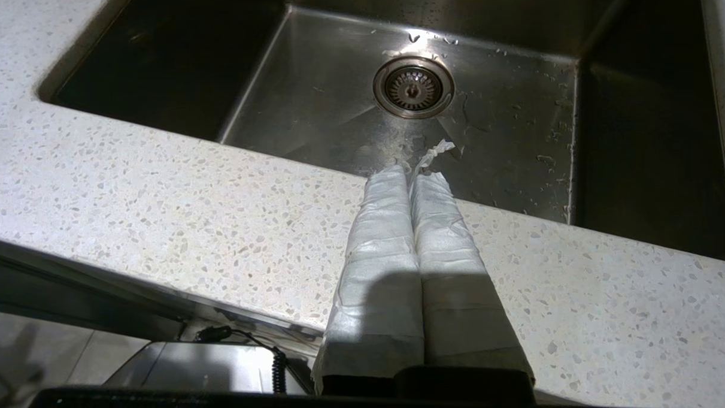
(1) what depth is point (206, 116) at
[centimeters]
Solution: Roughly 48.2 cm.
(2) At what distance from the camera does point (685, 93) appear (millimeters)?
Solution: It's roughly 318 mm from the lens.
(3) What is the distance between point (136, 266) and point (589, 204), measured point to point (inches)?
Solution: Estimated: 17.1 in.
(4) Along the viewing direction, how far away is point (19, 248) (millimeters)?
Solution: 224 mm, roughly.
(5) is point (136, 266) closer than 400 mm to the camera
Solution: Yes.
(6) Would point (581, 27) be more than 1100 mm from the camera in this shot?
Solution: No.
